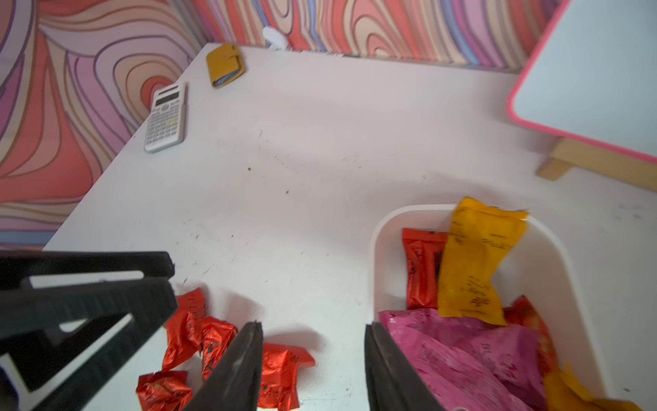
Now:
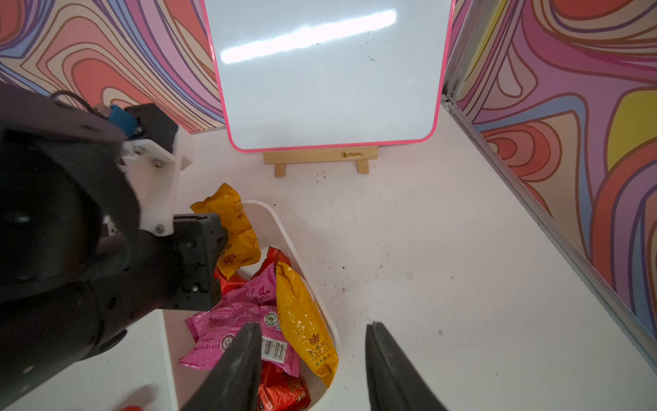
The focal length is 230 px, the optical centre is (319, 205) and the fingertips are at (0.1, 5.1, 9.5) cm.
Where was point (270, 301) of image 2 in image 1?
[518, 384]
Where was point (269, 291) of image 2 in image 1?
[517, 368]
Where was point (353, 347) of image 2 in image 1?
out of view
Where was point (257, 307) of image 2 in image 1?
[499, 386]
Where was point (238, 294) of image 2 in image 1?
[462, 338]
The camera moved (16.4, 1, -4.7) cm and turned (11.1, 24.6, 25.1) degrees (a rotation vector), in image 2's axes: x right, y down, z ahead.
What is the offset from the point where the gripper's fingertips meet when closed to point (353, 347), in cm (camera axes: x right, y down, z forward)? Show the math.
Same point in image 1: out of view, so can't triangulate
Depth by eye ≈ 28.6 cm
Right of the camera ≈ 4.3 cm
Down from the camera ≈ 16.5 cm
Offset = (right, down, depth) - fingertips = (4.3, 16.5, 28.6) - (0.1, 5.1, 9.5) = (4.2, 11.4, 19.1) cm
Between the fingers? no
